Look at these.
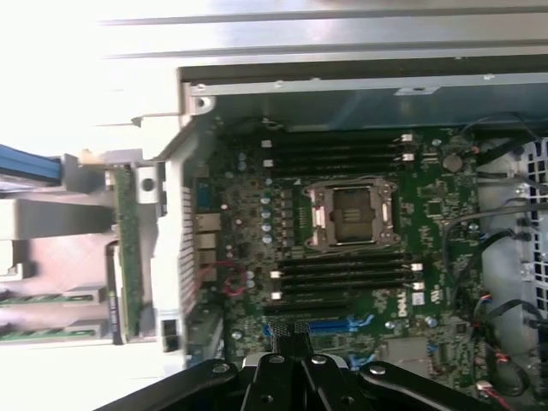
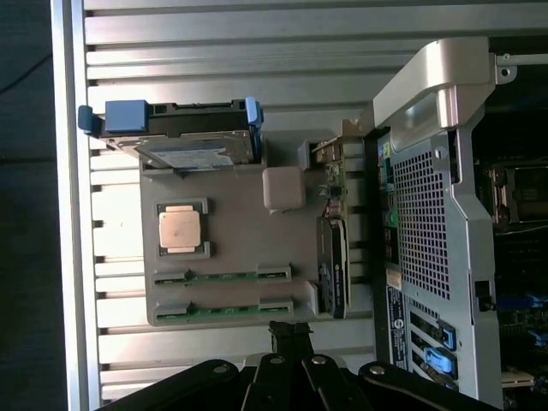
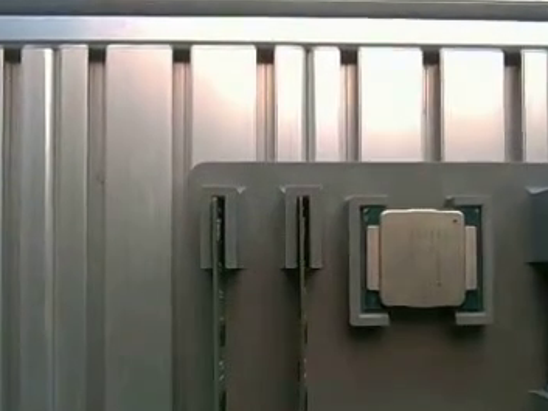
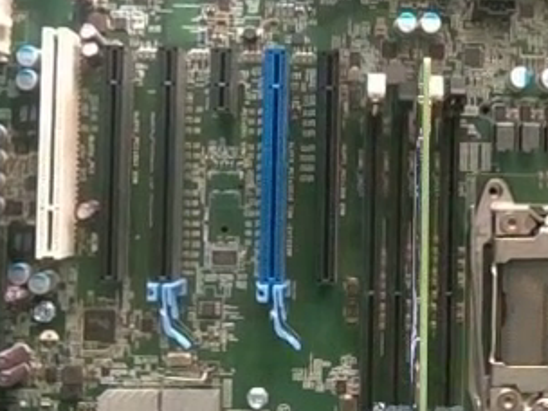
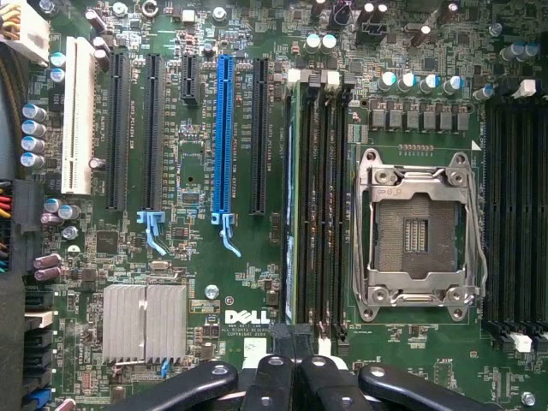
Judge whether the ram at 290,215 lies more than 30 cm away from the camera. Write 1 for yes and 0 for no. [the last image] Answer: 0
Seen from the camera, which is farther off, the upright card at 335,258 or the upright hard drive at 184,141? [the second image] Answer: The upright card
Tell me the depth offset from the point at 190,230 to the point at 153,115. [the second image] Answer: -13.2 cm
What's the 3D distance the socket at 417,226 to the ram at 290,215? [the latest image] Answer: 8.1 cm
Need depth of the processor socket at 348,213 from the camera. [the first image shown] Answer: 36.0 cm
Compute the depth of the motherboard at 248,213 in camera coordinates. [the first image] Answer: 36.0 cm
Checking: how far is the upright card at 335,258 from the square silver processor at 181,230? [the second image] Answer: 16.4 cm
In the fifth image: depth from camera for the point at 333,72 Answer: 18.6 cm
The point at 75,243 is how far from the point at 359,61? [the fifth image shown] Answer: 20.3 cm
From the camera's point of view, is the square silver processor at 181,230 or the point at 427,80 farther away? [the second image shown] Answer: The square silver processor at 181,230
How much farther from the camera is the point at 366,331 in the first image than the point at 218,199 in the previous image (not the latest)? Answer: 7.6 cm
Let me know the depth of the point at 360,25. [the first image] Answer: 38.8 cm
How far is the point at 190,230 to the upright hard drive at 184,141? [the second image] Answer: 14.0 cm
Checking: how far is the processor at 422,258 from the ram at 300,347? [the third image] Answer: 6.8 cm
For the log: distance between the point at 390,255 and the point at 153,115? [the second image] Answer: 26.1 cm
